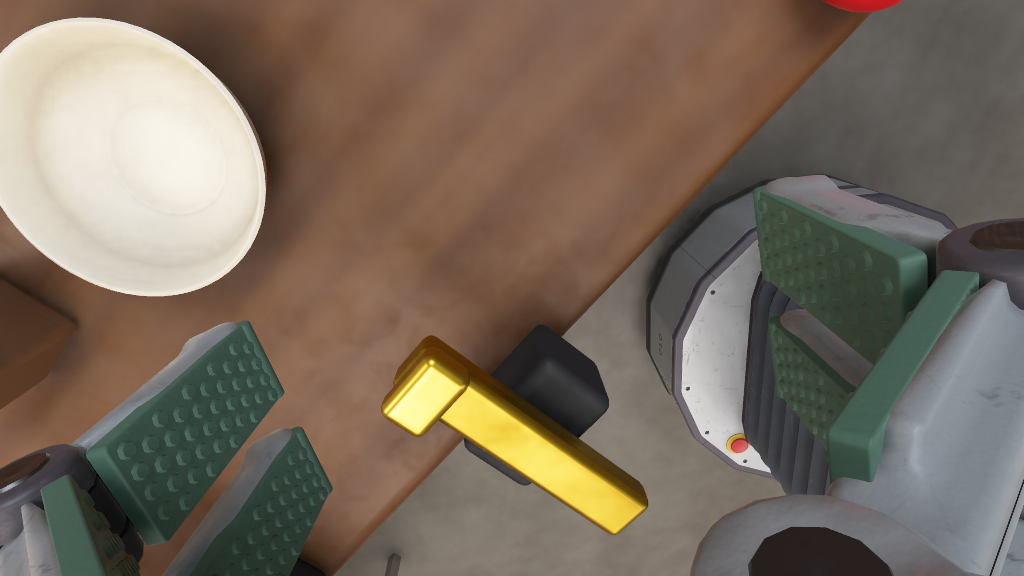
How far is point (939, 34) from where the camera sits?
42.08 inches

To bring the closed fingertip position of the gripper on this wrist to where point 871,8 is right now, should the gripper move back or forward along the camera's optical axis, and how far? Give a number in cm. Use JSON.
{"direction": "forward", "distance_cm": 17.1}

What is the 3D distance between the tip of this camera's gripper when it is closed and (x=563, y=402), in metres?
0.237

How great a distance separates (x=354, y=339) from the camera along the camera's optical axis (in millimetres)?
400

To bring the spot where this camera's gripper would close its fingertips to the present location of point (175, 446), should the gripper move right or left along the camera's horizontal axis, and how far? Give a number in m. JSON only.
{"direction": "left", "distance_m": 0.060}

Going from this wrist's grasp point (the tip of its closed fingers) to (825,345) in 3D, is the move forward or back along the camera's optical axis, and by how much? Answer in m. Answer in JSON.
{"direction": "back", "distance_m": 0.022}

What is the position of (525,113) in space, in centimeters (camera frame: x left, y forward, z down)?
(-0.8, 34.7, -11.0)

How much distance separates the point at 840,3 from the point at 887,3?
0.022 metres

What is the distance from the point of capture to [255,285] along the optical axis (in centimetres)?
38.2

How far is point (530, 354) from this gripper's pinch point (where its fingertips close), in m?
0.242

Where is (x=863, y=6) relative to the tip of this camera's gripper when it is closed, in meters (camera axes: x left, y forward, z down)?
(-0.189, 0.170, -0.168)

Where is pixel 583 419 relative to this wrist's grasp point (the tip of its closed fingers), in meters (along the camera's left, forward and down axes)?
(-0.046, 0.233, 0.070)

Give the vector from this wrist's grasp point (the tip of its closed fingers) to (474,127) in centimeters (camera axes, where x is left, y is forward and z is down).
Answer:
(2.5, 22.1, -11.7)

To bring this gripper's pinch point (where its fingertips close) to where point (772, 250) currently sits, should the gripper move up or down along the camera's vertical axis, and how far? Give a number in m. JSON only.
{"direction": "up", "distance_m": 0.023}

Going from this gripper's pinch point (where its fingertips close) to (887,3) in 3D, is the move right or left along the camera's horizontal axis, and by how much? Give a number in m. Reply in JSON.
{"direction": "right", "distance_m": 0.199}

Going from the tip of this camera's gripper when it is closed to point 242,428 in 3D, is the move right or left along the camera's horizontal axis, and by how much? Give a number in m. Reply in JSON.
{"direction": "left", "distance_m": 0.057}

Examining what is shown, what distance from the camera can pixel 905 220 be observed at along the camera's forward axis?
0.079 m

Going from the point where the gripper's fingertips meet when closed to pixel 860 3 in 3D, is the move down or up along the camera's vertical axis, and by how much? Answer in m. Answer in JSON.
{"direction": "up", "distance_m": 0.169}
